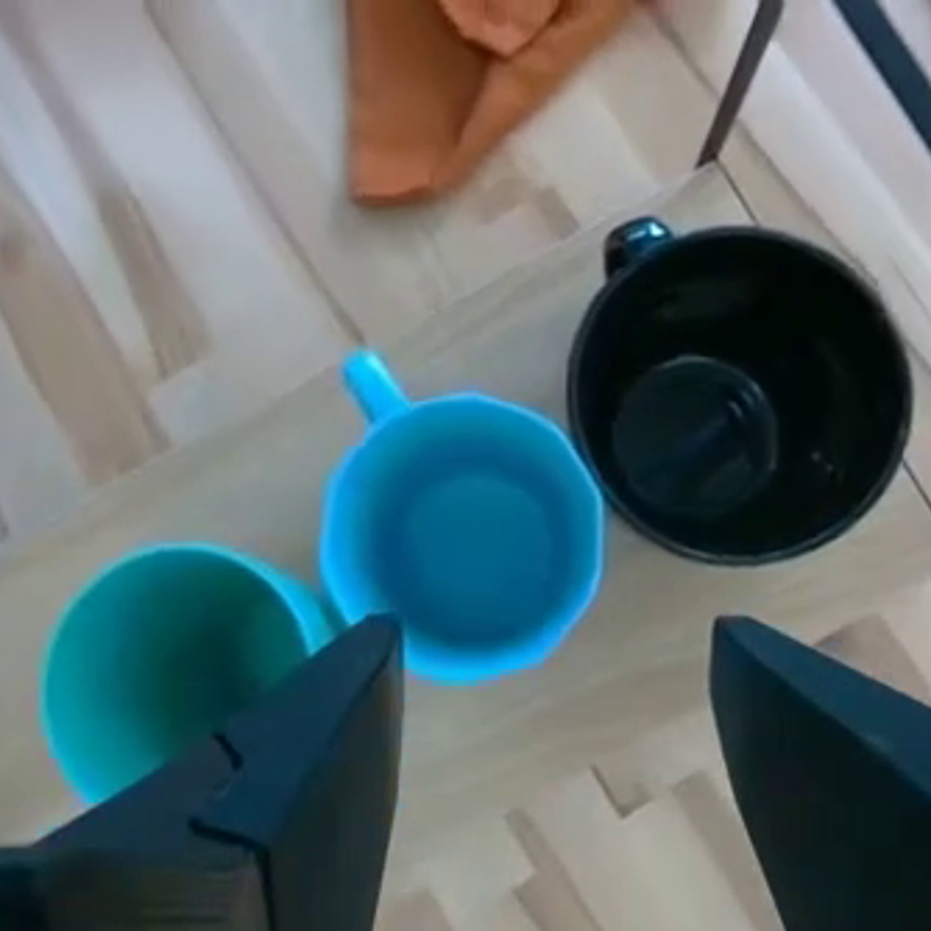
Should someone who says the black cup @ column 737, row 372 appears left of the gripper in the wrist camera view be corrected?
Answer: yes
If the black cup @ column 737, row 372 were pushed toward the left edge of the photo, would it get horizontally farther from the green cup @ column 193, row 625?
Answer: no
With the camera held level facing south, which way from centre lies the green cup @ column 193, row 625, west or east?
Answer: east
